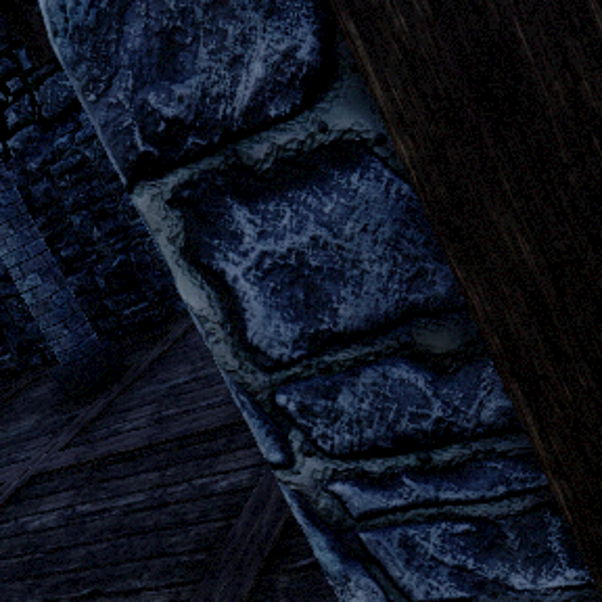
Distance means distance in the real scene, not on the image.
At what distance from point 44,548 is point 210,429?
4.16 feet

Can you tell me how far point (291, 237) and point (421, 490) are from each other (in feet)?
2.19

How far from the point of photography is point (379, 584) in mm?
1787

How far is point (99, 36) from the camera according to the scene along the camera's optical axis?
141 cm

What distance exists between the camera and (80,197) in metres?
8.97

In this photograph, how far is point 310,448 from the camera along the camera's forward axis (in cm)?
169

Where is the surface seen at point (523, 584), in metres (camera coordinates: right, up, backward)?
(0.50, -0.63, -1.64)

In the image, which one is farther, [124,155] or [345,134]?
[124,155]

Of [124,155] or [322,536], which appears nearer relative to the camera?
[124,155]

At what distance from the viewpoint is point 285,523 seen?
3.34 metres

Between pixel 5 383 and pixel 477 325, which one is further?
pixel 5 383

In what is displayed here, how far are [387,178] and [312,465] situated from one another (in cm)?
76

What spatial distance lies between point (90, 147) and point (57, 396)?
3266mm

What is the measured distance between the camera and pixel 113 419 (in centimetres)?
617

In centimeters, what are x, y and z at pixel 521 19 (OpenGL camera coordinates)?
(38, 49, -114)

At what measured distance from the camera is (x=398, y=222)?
1379 mm

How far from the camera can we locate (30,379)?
31.6 ft

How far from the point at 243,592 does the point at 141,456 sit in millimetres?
2280

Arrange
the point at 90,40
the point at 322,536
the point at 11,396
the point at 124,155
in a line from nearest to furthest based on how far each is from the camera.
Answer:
the point at 90,40 < the point at 124,155 < the point at 322,536 < the point at 11,396

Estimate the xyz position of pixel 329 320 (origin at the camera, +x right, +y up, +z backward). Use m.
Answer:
(0.06, -0.04, -1.52)

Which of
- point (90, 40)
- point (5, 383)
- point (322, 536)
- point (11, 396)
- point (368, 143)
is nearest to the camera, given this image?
point (368, 143)

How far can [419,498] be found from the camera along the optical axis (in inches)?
64.6

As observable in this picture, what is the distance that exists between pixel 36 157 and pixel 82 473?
5.70 m
